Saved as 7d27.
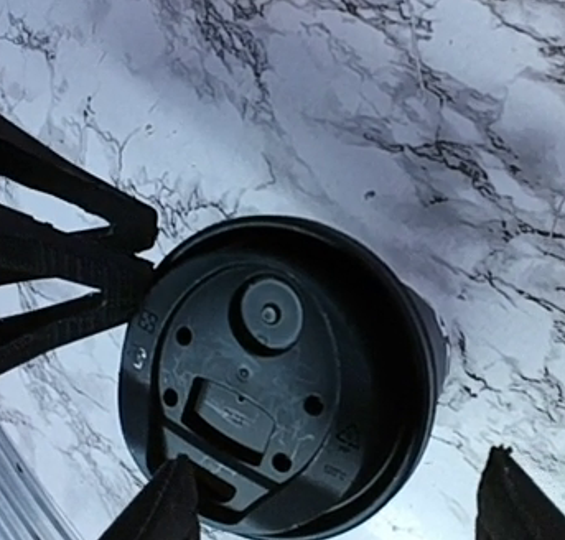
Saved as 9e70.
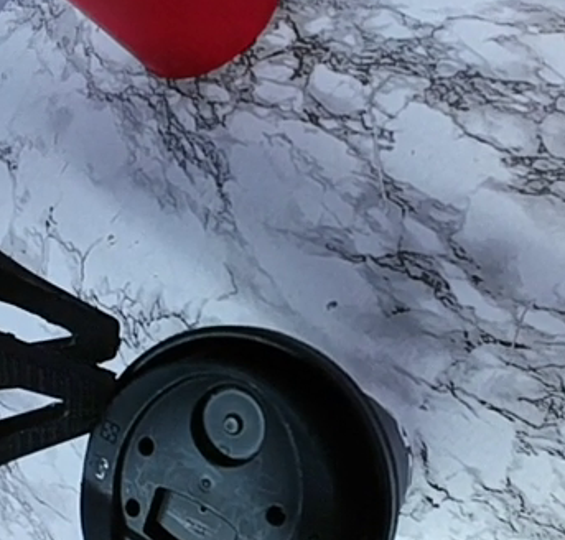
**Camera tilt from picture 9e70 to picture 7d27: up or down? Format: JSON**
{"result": "down"}

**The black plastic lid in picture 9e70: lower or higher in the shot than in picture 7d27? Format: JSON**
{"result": "lower"}

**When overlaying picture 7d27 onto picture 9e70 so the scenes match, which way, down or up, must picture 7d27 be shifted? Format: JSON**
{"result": "down"}

